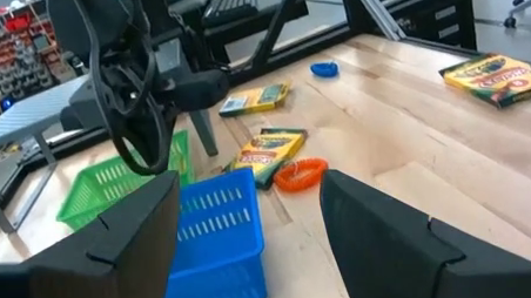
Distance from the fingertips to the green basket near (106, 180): 41.8 centimetres.
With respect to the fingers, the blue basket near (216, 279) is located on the left.
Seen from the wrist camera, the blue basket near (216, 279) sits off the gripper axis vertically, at 14.2 centimetres down.
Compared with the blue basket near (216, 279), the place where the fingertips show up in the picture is higher.
